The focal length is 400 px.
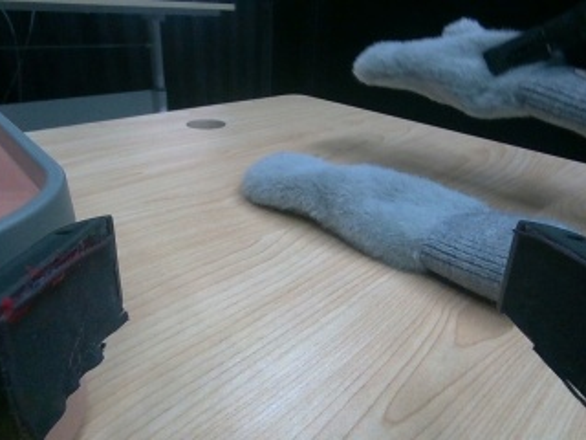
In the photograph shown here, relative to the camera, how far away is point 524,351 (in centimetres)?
18.7

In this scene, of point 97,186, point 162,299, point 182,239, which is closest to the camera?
point 162,299

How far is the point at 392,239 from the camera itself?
23.7cm

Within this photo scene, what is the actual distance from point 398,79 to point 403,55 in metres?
0.019

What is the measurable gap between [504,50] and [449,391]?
10.04 inches

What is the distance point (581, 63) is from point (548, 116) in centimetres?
4.6

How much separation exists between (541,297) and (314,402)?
10.0cm

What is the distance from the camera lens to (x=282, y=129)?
1.650 feet

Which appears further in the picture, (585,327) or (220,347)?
(220,347)

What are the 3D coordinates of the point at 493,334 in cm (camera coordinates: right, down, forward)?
(9.6, 5.5, 19.5)

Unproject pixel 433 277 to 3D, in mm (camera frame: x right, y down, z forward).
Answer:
(81, 34, 235)

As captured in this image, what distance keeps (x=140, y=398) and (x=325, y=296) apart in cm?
10.3

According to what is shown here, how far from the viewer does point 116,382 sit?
0.154 m

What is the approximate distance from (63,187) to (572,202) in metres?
0.386

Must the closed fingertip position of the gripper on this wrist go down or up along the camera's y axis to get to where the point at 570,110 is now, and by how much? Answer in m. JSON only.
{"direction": "up", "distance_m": 0.080}

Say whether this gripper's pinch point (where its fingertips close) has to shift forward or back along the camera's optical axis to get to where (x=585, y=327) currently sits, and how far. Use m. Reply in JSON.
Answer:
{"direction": "back", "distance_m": 0.041}

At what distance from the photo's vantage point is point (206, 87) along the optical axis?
6.050 feet

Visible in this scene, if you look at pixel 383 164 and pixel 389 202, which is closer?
pixel 389 202

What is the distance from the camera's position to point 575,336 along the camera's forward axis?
0.074 m

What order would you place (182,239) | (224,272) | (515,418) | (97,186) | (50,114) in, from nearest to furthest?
(515,418) < (224,272) < (182,239) < (97,186) < (50,114)

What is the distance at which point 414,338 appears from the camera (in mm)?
189

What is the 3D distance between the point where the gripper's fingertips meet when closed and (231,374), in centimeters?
7.9

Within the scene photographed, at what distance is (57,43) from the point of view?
1.517m

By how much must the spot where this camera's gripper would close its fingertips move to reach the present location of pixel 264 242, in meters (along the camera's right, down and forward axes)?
(-0.022, 0.007, 0.143)

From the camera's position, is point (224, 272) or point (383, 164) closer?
point (224, 272)

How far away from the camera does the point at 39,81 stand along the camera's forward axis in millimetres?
1535

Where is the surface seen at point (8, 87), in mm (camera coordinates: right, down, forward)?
(-1117, -521, 1492)
